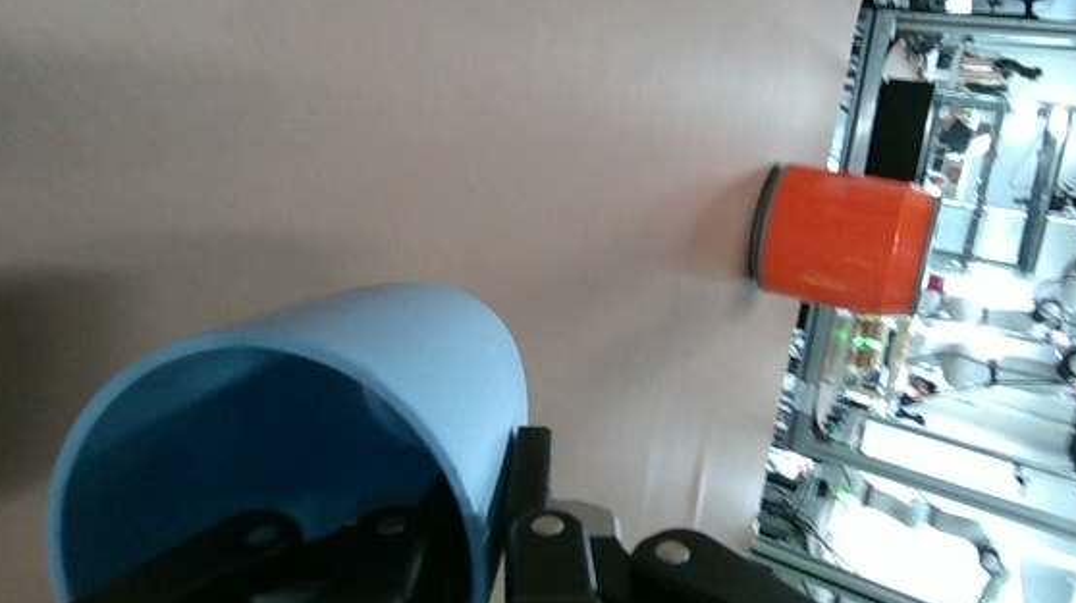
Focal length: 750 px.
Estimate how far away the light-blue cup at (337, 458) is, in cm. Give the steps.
Real span ≈ 7.5 cm
Edge pixels: (82, 416), (498, 485)
Apparent span = √((498 - 82)² + (485 - 416)²) = 422 px
Distance = focal length · real span / apparent span = 750 · 7.5 / 422 = 13.3 cm
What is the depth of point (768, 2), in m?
0.846
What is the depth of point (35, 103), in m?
0.200
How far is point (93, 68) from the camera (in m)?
0.212
